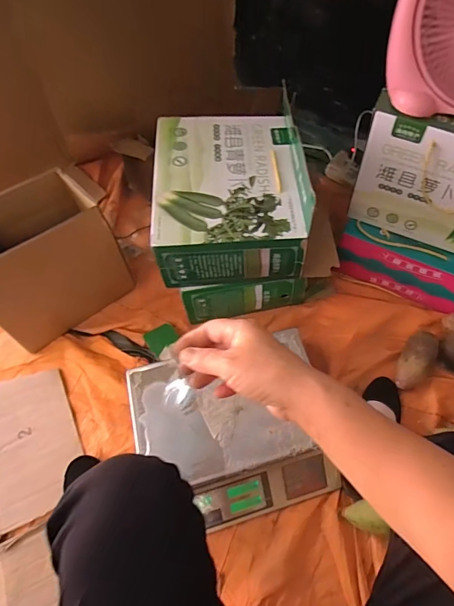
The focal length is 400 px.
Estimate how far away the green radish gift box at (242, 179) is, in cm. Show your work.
Opposite edges: (283, 94), (283, 278)
Actual span ≈ 37.7 cm
Apparent span = 278 - 94 = 184 px
Depth = focal length * actual span / apparent span = 400 * 37.7 / 184 = 82.0 cm
